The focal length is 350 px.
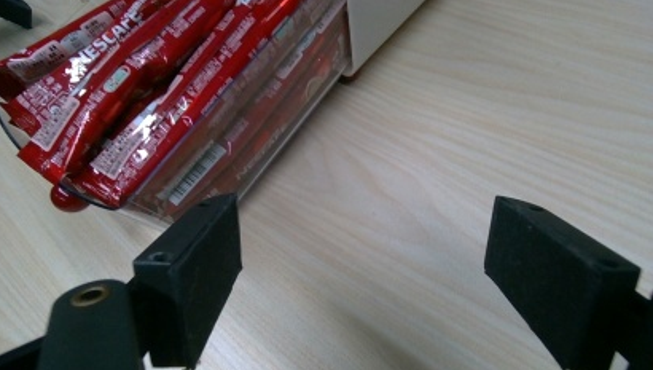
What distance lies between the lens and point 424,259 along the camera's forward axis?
0.542 ft

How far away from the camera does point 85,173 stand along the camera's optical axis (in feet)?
0.48

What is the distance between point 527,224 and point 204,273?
0.07m

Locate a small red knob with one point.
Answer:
[67,195]

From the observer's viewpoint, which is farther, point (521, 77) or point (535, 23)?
point (535, 23)

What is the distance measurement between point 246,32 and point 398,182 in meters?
0.11

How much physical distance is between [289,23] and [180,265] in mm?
125

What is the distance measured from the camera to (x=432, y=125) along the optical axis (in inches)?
8.09

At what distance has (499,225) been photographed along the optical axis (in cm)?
9.1

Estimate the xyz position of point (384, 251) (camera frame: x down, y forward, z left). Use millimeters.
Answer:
(33, 170, -29)

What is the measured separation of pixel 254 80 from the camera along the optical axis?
0.15 metres

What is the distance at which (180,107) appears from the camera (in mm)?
144

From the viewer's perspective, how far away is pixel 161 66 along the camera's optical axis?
0.16 meters

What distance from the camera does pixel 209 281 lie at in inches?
3.00

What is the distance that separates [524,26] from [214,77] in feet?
0.71

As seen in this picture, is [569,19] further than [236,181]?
Yes

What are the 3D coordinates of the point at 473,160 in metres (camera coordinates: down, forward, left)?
(-0.014, 0.190, -0.081)
